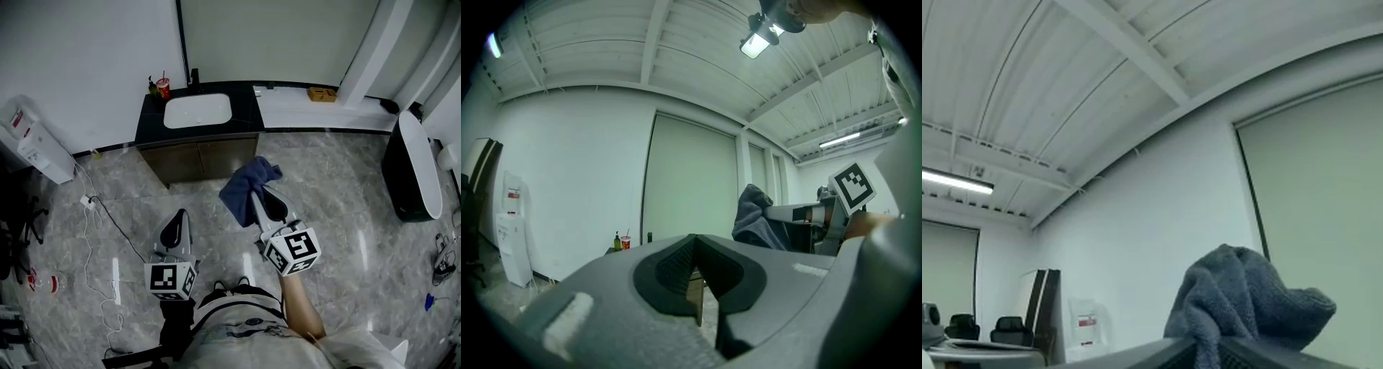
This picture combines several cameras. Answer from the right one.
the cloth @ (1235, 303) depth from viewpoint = 0.09 meters
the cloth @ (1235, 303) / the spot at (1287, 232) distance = 1.28 meters
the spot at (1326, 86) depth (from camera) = 1.17 meters
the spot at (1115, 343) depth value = 1.54 meters
